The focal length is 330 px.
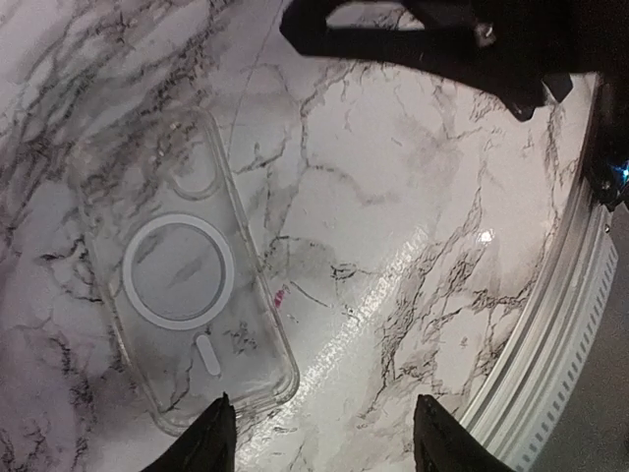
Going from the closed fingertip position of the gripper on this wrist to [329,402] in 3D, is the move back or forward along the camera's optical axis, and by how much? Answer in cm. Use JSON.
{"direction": "forward", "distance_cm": 6.9}

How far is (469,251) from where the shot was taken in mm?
197

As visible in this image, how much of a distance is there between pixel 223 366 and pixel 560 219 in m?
0.28

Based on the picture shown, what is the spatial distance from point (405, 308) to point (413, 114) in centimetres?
12.0

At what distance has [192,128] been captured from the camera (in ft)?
0.51

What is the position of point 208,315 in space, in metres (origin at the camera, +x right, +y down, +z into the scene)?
(-0.053, 0.034, 0.149)

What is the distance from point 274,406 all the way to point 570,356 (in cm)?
26.2

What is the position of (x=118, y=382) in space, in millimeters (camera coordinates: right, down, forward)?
(-99, 68, 132)

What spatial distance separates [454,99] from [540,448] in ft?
0.99

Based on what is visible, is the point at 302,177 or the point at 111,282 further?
the point at 302,177

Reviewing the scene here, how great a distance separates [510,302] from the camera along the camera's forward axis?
0.20 meters

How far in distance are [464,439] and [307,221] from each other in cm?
12.5

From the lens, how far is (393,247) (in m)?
0.18

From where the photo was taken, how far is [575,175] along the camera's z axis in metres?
0.25

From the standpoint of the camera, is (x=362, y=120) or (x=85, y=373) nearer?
(x=85, y=373)

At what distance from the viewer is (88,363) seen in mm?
129

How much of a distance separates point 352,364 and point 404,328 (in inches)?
1.41

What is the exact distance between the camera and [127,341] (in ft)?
0.45

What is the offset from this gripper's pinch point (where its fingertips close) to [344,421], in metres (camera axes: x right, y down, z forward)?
(0.012, 0.044, 0.070)

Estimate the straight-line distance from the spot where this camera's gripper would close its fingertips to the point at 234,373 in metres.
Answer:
0.07

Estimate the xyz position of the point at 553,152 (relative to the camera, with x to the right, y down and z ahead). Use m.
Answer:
(0.210, -0.081, 0.241)

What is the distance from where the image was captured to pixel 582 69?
0.06 meters

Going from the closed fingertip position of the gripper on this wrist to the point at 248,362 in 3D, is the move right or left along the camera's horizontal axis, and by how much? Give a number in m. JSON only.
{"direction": "left", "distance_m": 0.036}

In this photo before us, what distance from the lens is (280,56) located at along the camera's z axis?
0.17m

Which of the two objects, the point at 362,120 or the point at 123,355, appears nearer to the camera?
the point at 123,355
